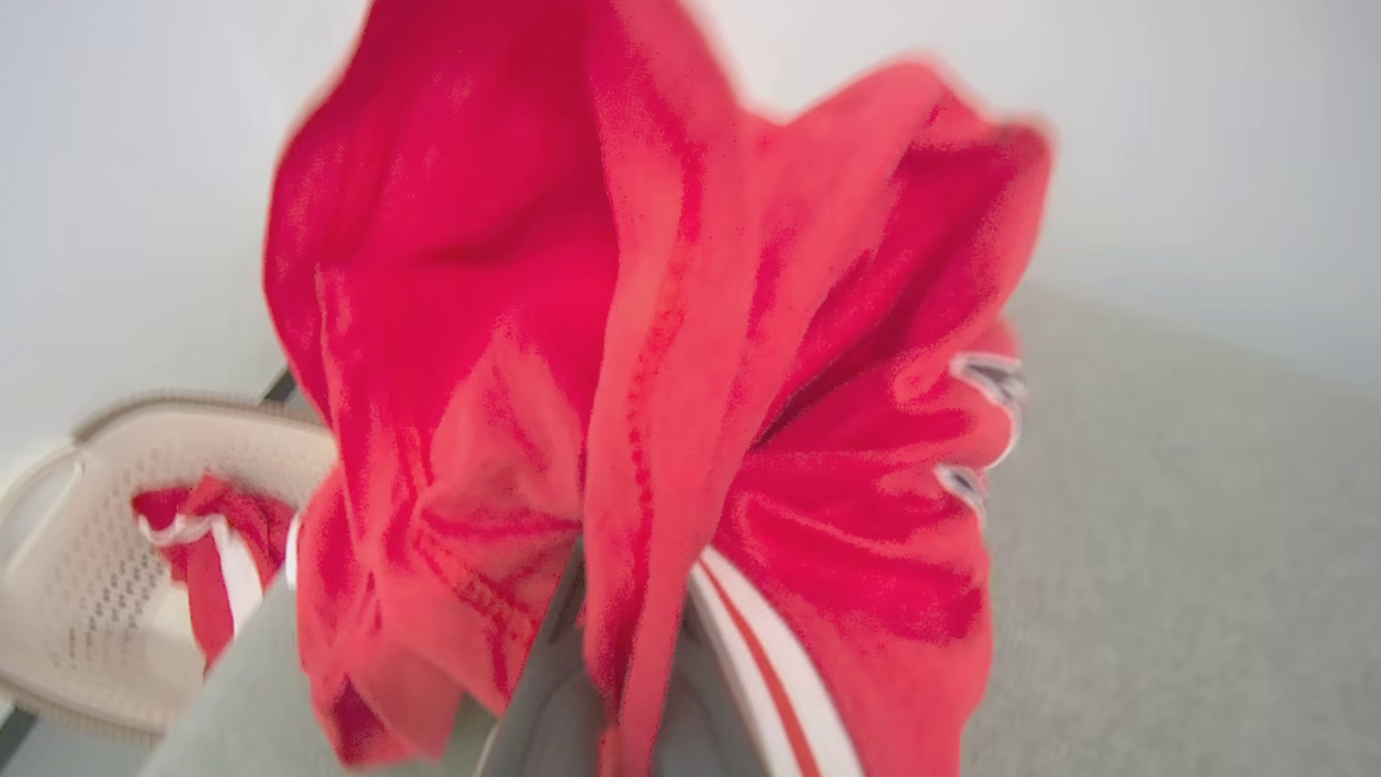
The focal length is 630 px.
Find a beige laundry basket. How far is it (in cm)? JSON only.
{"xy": [61, 599], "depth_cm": 46.1}
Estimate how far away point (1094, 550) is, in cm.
20.2
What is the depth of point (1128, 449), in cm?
22.3
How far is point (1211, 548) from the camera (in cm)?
20.0
